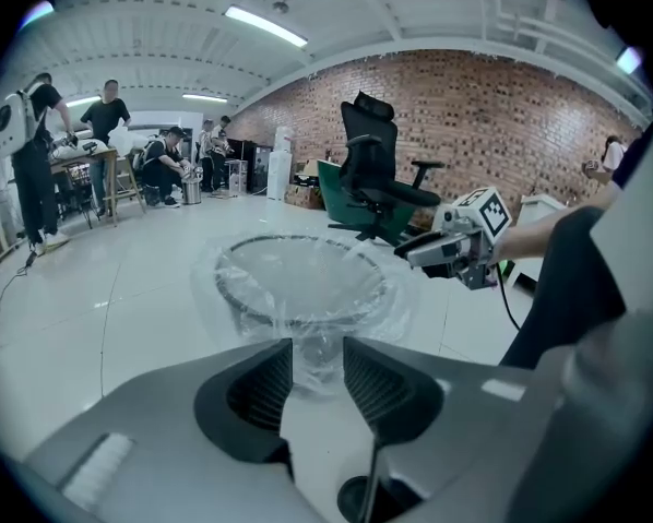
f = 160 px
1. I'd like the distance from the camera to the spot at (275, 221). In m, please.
1.45
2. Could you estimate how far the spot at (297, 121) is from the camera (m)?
2.45
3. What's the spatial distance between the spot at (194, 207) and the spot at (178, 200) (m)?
0.77
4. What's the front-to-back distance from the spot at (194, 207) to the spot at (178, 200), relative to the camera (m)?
0.29
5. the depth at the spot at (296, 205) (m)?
2.37
